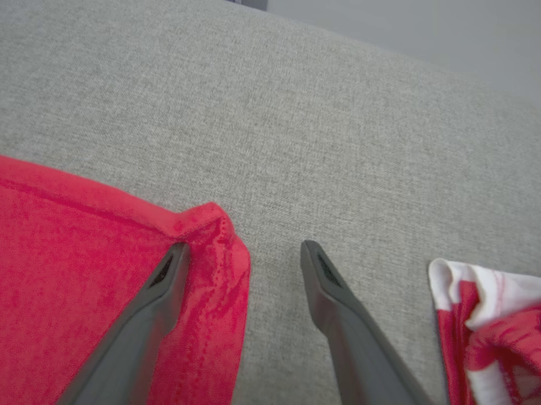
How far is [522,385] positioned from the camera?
9.3 centimetres

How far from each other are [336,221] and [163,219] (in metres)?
0.073

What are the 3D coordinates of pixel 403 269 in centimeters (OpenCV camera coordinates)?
(5.5, 2.8, 12.1)

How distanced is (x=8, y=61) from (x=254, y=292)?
170 millimetres

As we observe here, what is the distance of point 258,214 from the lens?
0.118 metres

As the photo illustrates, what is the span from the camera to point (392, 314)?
0.111 m

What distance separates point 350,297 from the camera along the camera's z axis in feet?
0.260

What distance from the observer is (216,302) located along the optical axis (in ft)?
0.314

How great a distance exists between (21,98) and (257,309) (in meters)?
0.145

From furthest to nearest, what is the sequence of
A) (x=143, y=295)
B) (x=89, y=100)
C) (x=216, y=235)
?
(x=89, y=100)
(x=216, y=235)
(x=143, y=295)

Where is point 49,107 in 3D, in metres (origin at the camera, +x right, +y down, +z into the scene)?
(-0.103, -0.045, 0.121)

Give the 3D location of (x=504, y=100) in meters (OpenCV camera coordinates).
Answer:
(0.163, -0.071, 0.213)

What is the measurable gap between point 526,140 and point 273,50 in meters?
0.172

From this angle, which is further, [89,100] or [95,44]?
[95,44]

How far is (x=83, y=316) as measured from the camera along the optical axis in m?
0.084

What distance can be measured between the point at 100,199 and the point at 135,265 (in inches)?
1.15

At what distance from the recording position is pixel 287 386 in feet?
0.295

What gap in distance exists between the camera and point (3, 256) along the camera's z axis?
8.6 centimetres

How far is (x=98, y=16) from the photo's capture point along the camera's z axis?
16.2 centimetres

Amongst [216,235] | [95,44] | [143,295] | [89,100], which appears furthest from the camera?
[95,44]

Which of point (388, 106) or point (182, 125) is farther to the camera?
point (388, 106)

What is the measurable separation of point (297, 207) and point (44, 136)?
0.378 ft

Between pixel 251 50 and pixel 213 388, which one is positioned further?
pixel 251 50
